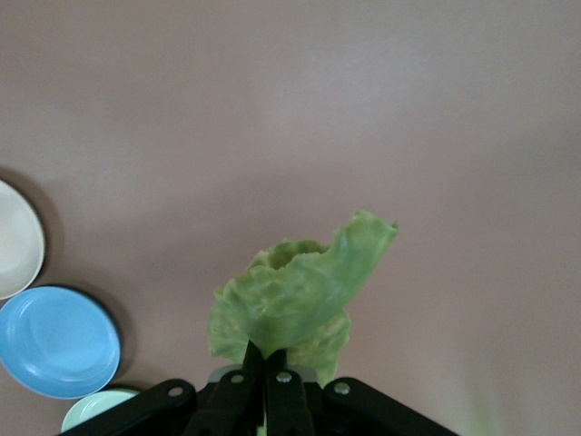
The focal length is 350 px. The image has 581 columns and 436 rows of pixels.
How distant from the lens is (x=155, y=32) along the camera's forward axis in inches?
17.73

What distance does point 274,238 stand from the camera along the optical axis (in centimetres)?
51.9

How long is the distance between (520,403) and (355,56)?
61.1 centimetres

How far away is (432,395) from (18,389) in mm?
712

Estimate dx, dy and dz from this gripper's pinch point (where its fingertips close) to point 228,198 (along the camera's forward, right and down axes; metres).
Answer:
(0.341, -0.082, -0.090)

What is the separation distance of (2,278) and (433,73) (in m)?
0.69

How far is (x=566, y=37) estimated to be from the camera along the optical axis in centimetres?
43.8

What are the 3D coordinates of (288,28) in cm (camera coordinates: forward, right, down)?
(44.5, -0.6, -24.3)

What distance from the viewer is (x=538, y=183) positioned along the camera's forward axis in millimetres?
486

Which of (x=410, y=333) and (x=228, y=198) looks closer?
(x=228, y=198)

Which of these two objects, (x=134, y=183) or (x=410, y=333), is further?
(x=410, y=333)

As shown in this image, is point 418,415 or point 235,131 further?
point 235,131

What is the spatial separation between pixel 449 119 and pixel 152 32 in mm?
408

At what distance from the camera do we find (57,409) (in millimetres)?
618

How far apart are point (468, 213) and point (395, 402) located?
0.46 metres

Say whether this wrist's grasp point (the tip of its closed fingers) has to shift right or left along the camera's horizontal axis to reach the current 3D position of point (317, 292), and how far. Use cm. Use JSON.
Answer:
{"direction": "right", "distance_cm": 2.0}

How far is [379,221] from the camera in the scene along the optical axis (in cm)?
13.7

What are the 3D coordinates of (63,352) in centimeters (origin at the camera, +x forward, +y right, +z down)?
(57.5, -38.0, 22.1)

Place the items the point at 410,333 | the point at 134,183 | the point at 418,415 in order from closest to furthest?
the point at 418,415, the point at 134,183, the point at 410,333

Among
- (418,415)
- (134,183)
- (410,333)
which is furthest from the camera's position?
(410,333)

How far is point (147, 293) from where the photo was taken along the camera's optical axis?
549mm

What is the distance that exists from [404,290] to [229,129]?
0.35 metres

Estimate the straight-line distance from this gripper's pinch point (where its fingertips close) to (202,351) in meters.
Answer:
0.46

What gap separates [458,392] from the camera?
578 millimetres

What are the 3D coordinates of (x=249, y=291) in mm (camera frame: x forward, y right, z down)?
(140, -17, 29)

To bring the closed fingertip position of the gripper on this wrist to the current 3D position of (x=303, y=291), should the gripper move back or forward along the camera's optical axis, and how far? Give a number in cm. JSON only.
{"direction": "back", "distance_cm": 2.7}

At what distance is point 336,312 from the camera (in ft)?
0.48
